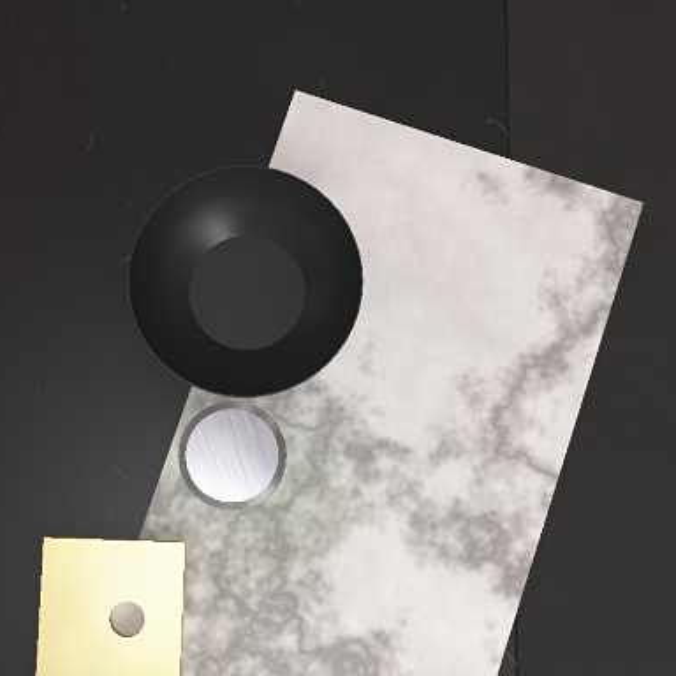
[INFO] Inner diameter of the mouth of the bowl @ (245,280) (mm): 132 mm
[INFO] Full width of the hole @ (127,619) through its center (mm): 21 mm
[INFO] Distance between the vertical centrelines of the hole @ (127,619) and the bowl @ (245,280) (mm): 204 mm
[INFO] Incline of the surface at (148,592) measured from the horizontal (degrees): 0 deg
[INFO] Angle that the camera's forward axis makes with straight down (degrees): 8 deg
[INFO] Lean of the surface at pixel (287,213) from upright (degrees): 44 deg
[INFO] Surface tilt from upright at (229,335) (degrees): 89 deg
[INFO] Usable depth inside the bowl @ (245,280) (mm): 42 mm
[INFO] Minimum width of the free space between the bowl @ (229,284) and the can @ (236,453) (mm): 8 mm
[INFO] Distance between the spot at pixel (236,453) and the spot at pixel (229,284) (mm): 167 mm
